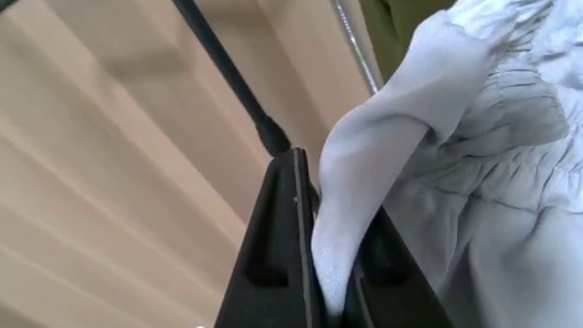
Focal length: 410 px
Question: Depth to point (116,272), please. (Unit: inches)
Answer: 41 inches

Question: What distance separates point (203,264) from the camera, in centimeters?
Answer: 106 centimeters

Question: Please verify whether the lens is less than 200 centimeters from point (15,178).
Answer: yes

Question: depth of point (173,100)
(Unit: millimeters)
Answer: 702 millimeters

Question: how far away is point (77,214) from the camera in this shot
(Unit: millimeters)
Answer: 872 millimeters

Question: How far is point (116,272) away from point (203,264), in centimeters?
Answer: 23 centimeters

